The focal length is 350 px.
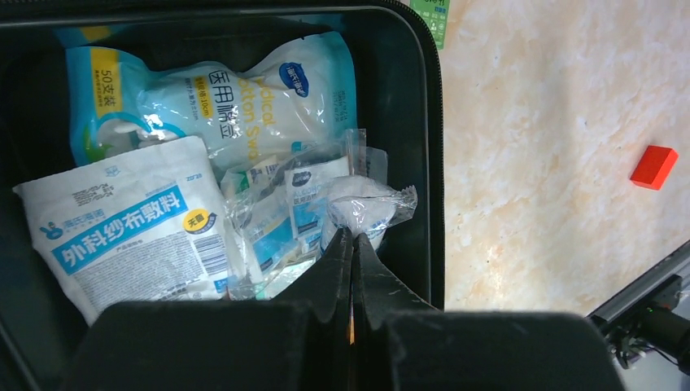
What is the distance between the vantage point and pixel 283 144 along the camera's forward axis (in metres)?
0.229

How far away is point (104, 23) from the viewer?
14.0 cm

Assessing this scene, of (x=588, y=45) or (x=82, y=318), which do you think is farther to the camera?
(x=588, y=45)

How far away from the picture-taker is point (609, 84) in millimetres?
385

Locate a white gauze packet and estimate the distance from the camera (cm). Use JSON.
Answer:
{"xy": [131, 229], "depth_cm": 20.0}

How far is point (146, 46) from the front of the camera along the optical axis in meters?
0.185

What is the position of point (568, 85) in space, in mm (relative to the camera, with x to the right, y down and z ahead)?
(224, -113, 358)

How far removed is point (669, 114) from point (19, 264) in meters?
0.660

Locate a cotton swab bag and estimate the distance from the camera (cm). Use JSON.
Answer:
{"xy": [228, 90], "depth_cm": 19.6}

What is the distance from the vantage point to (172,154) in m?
0.196

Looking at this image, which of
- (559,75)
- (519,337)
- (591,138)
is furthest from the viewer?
(591,138)

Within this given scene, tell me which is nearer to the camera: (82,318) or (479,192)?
(82,318)

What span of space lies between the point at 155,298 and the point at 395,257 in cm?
16.6

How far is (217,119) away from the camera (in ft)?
0.655

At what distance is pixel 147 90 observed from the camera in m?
0.183

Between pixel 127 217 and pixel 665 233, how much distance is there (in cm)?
71.6

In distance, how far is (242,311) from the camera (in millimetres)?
33

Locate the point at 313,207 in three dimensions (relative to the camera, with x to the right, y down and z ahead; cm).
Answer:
(-2.5, 0.8, 23.9)

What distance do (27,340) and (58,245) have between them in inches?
1.83
